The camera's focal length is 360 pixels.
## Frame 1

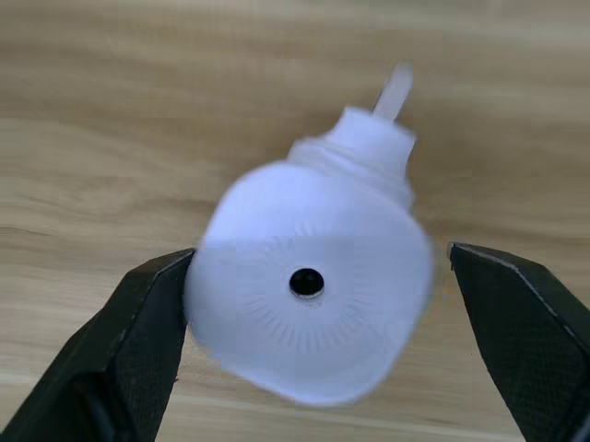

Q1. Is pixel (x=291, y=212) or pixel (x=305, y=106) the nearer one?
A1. pixel (x=291, y=212)

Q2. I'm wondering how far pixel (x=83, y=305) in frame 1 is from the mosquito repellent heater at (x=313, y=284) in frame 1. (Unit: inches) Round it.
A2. 4in

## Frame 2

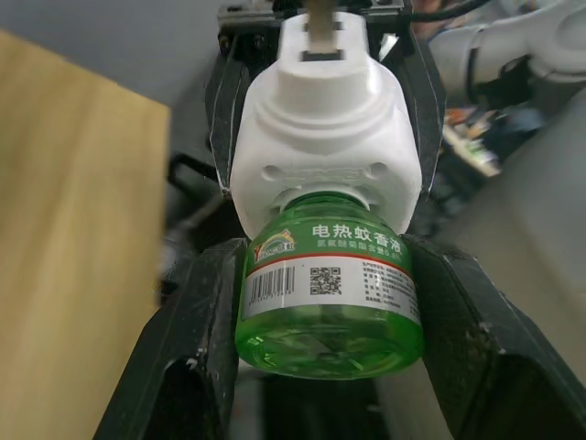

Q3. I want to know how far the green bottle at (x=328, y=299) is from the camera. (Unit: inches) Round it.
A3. 3in

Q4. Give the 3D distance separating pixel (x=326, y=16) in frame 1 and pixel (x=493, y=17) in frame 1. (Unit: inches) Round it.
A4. 2in

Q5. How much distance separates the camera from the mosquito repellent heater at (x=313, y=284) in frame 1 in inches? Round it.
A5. 3in

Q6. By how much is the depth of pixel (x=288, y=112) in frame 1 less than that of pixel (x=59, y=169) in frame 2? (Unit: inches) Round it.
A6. 11in

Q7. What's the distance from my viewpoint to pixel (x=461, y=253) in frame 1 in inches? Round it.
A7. 4in

